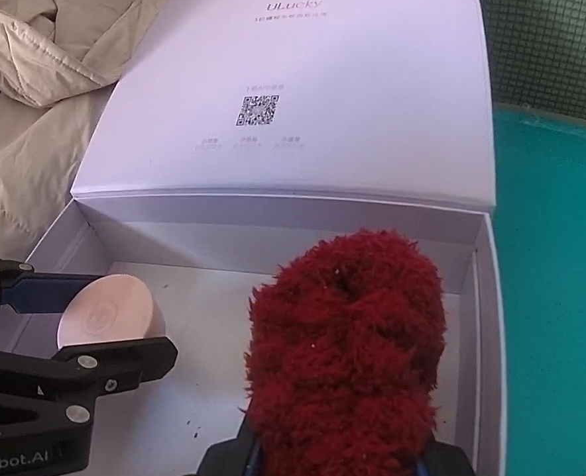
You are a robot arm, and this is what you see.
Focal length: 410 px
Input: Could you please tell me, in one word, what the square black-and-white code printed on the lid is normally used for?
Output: Scanning
Input: Tell me whether the fluffy dark red scrunchie near 345,394 is closer to the camera than point 147,106. True or false?
Output: true
Input: Order point 408,310 and point 557,30 by distance to the camera: which is closest?
Output: point 408,310
Input: what is distance of point 140,149 to the camera
In m, please.
Output: 0.211
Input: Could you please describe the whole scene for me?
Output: An open white box sits on a teal surface, with printed text and a QR code on its raised lid. A fluffy dark red item is in front of it at the bottom of the view, and black gripper fingers hold a pale pink, round object on the left. Some beige fabric is visible in the upper left corner.
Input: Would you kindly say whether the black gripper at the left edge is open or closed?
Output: It is closed around a pale pink, round object.
Input: Who is nearer to the camera, point 560,140 or point 74,426?
Output: point 74,426
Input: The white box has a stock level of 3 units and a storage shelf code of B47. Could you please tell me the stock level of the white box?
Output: The stock level of the white box is 3 units.
